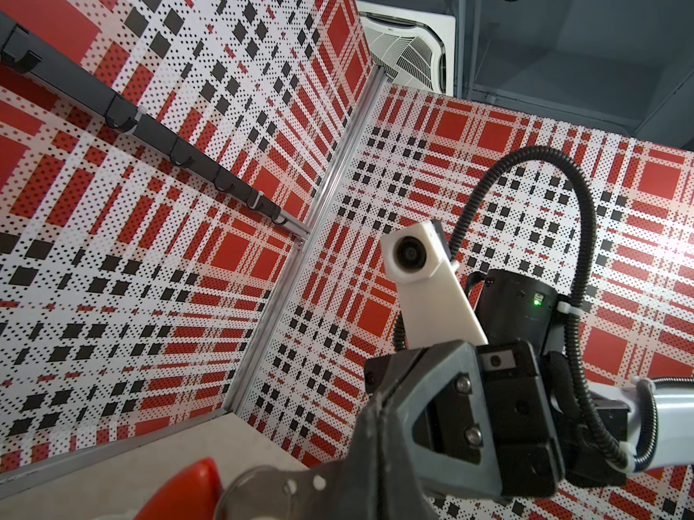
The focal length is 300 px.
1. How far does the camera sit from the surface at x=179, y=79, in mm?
445mm
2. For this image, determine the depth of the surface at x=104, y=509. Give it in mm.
437mm
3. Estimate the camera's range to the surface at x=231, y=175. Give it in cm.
52.8cm
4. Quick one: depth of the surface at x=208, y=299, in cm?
65.5cm
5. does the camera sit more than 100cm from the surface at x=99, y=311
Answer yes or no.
no
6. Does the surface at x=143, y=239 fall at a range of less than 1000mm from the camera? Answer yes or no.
yes
